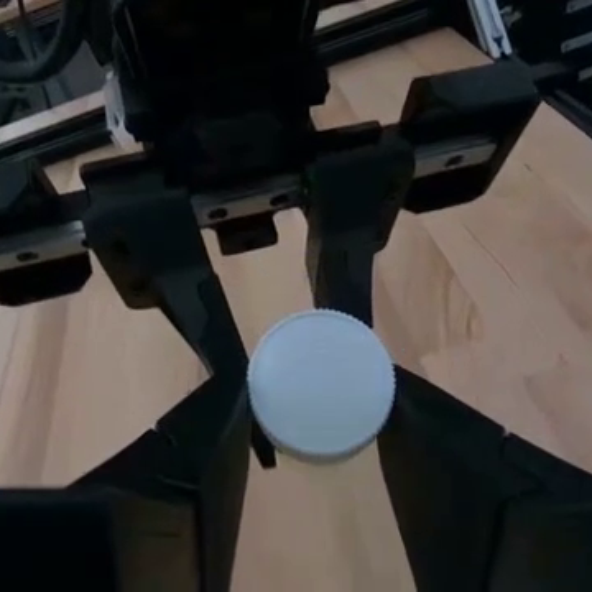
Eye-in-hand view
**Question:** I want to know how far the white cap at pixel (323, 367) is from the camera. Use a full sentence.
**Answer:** From where the picture was taken, the white cap at pixel (323, 367) is about 3.8 inches away.

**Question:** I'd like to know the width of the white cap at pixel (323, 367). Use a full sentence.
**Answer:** Width-wise, the white cap at pixel (323, 367) comes in at 1.0 inches.

